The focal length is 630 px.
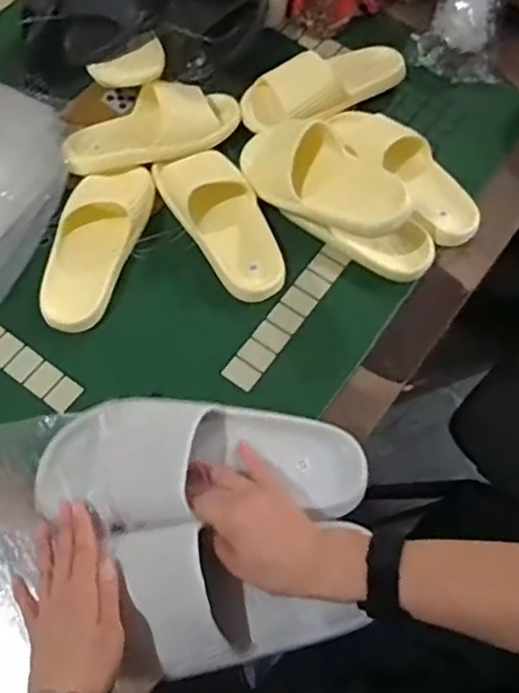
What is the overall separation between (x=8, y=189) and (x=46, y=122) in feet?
0.366

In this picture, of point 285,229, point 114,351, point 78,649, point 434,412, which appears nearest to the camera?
point 78,649

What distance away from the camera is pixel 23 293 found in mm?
745

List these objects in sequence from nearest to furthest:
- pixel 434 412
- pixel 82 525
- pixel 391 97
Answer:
pixel 82 525
pixel 391 97
pixel 434 412

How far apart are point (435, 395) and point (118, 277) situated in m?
0.961

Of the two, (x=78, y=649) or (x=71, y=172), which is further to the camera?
(x=71, y=172)

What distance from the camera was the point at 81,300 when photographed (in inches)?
29.44

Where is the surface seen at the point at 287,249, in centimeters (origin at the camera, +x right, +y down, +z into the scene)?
(3.6, -12.5, 81.6)

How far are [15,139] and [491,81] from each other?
0.728 metres

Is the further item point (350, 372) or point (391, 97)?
point (391, 97)

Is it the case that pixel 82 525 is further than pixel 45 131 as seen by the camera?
No

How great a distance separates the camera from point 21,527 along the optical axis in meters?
0.624

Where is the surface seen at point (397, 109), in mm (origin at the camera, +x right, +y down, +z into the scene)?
(205, -355, 959)

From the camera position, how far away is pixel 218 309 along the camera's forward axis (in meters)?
0.775

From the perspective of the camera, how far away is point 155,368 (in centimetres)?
74.3

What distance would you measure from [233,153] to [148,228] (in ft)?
0.555

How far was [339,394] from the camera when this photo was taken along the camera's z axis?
2.484 feet

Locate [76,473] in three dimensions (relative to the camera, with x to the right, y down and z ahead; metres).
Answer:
(-0.154, 0.106, 0.520)

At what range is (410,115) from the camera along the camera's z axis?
3.160ft

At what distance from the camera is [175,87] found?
83.2 cm

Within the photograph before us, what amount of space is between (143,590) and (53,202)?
0.509 metres

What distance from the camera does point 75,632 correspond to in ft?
1.424

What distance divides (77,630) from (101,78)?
0.690m
